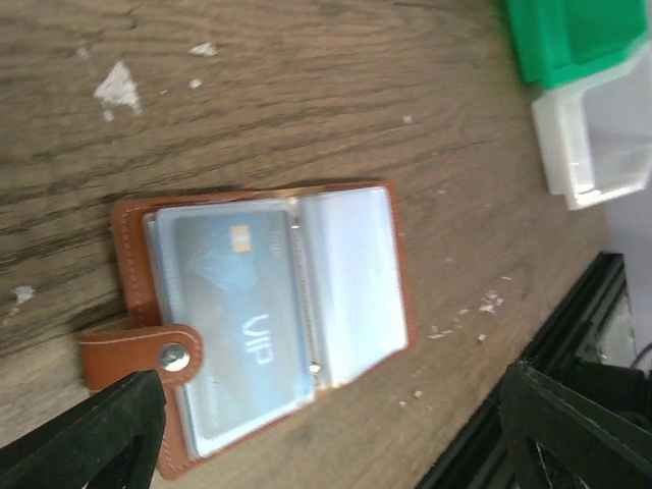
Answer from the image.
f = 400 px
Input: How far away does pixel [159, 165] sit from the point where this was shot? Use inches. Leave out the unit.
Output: 6.1
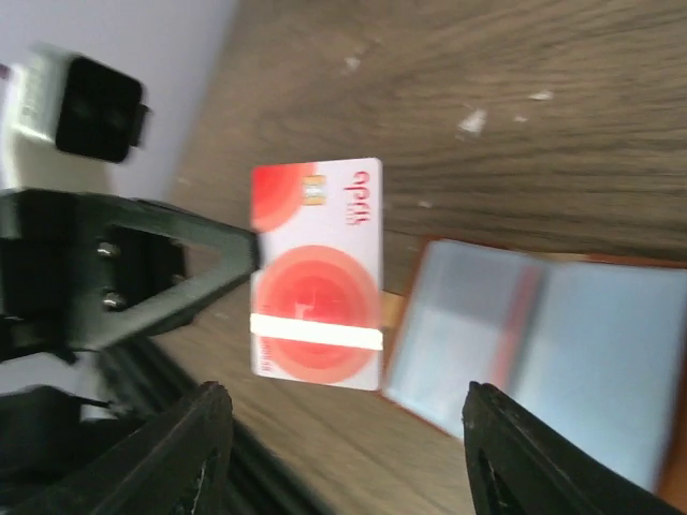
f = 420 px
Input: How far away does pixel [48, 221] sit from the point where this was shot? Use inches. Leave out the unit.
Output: 6.5
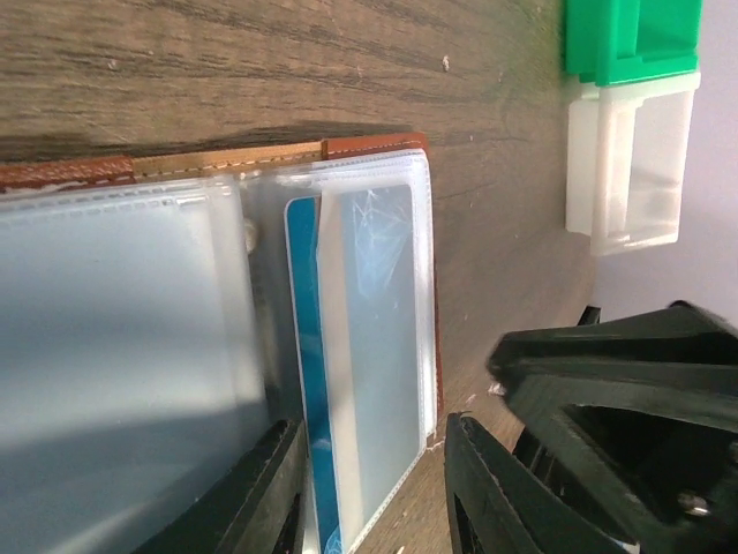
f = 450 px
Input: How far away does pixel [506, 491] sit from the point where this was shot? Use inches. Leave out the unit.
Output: 2.4
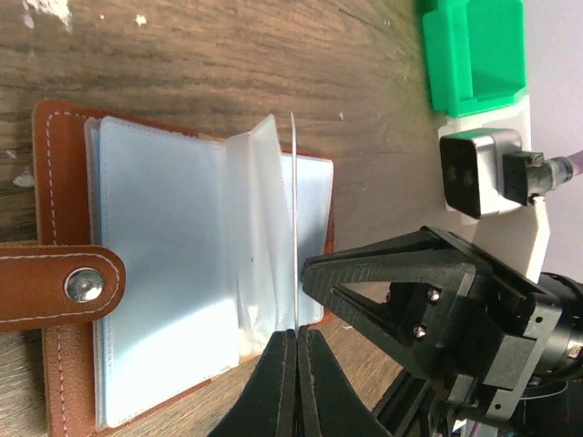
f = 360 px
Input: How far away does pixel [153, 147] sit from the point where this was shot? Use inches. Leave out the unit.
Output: 4.7
